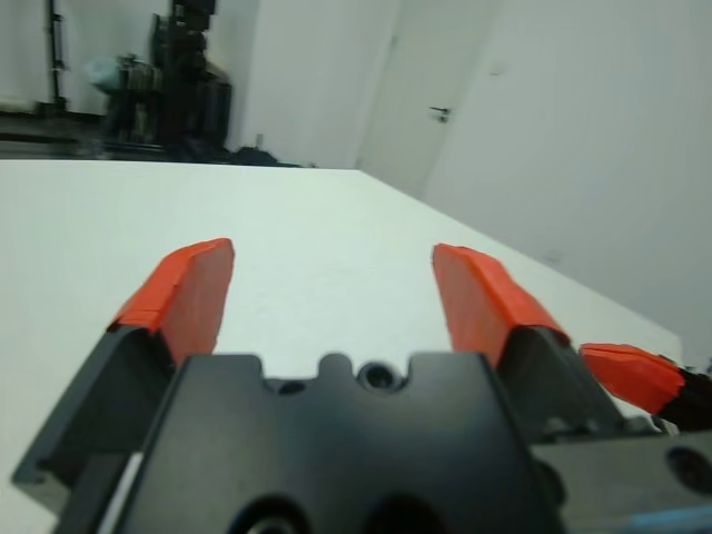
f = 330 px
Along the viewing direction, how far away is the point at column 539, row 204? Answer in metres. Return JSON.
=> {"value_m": 2.03}
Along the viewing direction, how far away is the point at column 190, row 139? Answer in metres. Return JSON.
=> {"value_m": 2.11}
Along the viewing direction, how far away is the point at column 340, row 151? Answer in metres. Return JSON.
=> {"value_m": 3.19}
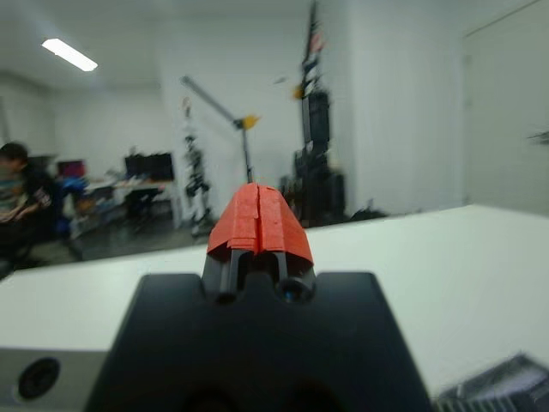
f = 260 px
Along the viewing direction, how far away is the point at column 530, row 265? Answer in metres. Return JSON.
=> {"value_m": 0.45}
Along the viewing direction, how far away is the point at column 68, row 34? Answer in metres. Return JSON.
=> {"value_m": 2.65}
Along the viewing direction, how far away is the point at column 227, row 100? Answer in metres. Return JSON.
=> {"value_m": 3.03}
